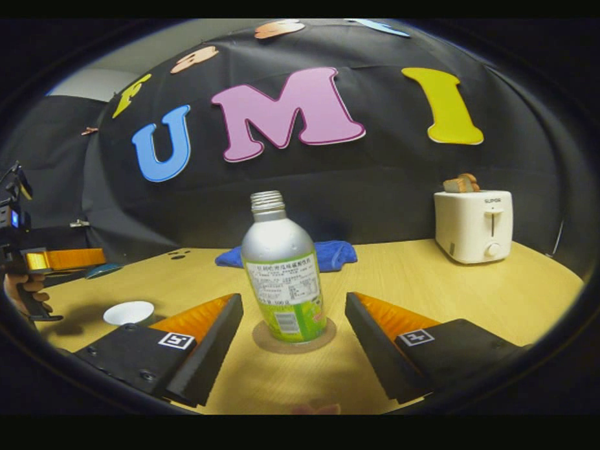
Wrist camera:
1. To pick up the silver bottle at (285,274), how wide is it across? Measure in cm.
Approximately 6.8 centimetres
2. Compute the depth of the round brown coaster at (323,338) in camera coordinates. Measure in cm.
Approximately 20.9 centimetres
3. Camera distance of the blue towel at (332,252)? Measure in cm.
Approximately 45.4 centimetres
